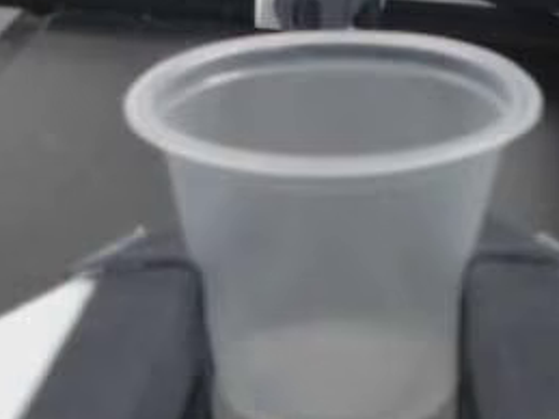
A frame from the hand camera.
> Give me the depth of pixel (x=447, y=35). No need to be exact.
687 mm
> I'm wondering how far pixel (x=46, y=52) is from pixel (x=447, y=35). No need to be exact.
197 mm
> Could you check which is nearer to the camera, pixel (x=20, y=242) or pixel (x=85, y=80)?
Pixel (x=20, y=242)
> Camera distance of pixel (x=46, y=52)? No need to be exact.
669 mm
